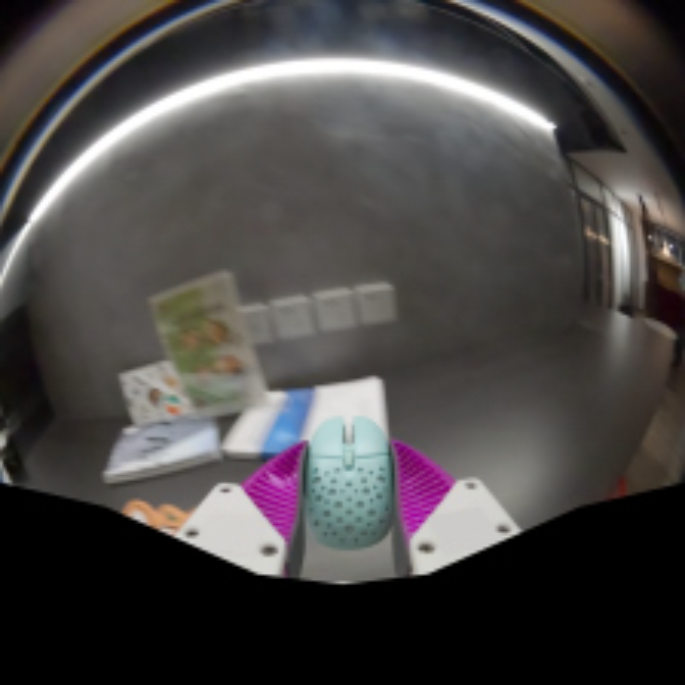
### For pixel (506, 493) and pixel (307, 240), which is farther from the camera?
It's pixel (307, 240).

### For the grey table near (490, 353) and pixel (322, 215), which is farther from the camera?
It's the grey table near (490, 353).

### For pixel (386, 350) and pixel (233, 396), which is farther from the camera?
It's pixel (386, 350).

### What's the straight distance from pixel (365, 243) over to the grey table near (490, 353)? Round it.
Close to 48 cm.

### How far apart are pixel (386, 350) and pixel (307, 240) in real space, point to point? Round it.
Roughly 34 cm in a straight line.

